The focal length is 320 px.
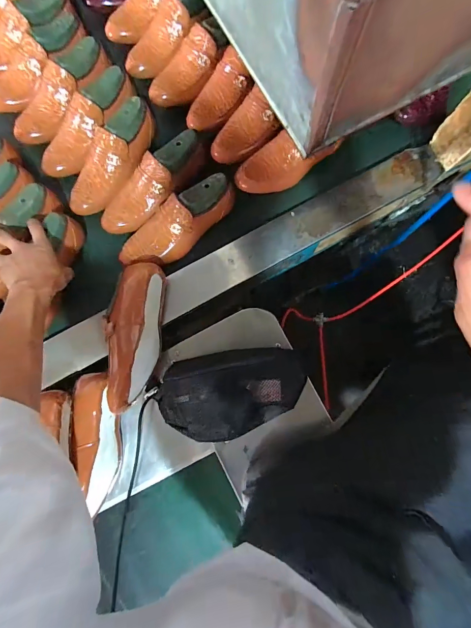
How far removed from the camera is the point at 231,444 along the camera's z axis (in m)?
0.620

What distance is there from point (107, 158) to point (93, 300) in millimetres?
290

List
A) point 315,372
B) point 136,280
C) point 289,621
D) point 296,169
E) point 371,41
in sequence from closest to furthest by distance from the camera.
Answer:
point 371,41
point 289,621
point 136,280
point 296,169
point 315,372

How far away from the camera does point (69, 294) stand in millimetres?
671

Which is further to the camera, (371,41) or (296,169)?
(296,169)

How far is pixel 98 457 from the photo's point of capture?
559 millimetres

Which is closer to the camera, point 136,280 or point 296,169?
point 136,280

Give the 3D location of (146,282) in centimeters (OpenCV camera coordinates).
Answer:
(-15.5, -5.5, 56.3)

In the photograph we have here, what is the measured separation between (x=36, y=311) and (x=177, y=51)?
61.0 centimetres

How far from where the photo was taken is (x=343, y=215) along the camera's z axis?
25.14 inches

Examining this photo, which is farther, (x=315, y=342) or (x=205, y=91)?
(x=315, y=342)

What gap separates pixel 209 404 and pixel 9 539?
36.0 centimetres

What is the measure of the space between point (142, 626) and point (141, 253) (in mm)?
522

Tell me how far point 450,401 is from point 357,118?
50.6 cm

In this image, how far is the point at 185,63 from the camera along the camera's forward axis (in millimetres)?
658

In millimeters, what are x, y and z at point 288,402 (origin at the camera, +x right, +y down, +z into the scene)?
(92, 153, 566)

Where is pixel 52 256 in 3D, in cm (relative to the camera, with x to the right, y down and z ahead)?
(-31.3, -10.0, 55.5)

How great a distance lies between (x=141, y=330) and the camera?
553 millimetres

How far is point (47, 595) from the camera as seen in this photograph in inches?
7.40

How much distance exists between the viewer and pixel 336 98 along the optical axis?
0.218 m

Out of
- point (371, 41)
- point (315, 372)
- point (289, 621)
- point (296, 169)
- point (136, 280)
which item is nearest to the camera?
point (371, 41)

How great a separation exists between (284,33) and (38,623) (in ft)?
1.240

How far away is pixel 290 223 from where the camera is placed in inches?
24.72
